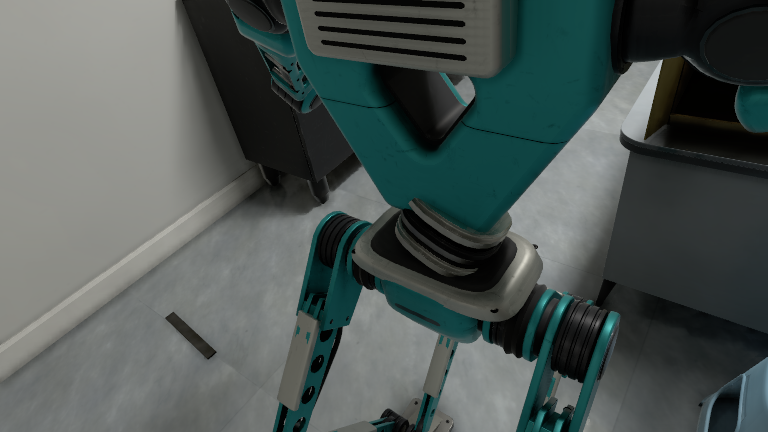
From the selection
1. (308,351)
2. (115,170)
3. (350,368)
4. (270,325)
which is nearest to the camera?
(308,351)

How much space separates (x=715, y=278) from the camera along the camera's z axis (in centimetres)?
103.6

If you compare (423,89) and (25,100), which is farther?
(25,100)

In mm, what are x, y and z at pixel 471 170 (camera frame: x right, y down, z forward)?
(79, -41, 416)

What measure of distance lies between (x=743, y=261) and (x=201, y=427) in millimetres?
1326

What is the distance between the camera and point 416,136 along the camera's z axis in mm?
453

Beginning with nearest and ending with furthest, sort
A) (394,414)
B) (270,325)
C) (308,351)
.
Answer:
(308,351) → (394,414) → (270,325)

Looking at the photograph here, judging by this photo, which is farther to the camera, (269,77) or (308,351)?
(269,77)

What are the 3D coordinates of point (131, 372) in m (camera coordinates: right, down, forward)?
(-0.742, 0.460, 1.356)

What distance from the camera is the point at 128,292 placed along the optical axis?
1.622 m

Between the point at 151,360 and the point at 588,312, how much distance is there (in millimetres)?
1322

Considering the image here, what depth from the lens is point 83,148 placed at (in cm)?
141.3

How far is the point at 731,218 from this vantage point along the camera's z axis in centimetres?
93.7

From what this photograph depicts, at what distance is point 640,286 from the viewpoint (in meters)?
1.171

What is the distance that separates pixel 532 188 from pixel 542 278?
45.0cm

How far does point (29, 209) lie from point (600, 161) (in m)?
1.936

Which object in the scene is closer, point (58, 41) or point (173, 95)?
point (58, 41)

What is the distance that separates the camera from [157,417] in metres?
1.230

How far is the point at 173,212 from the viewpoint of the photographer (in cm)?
172.2

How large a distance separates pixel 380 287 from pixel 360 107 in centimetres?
24.7

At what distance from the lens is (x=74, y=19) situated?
130.0cm

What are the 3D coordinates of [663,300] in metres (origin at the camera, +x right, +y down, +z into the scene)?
(0.772, 0.233, 1.274)

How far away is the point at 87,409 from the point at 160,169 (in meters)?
0.785
